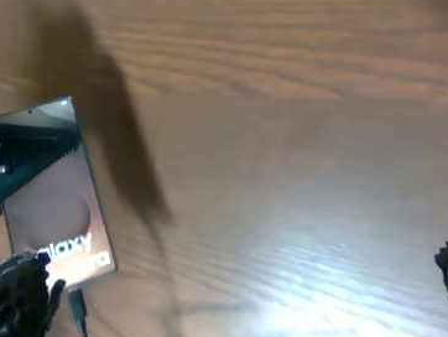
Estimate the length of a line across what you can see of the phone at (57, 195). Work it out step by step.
True size: about 7.6 cm
Edge pixels: (4, 210), (94, 185)
Apparent size = sqrt((94 - 4)^2 + (210 - 185)^2) = 93 px
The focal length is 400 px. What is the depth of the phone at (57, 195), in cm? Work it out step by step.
Depth = focal length * true size / apparent size = 400 * 7.6 / 93 = 32.7 cm
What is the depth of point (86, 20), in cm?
45.3
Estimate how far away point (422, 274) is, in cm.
28.9
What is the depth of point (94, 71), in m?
0.443
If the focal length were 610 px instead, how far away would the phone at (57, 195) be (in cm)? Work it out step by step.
Depth = focal length * true size / apparent size = 610 * 7.6 / 93 = 49.8 cm
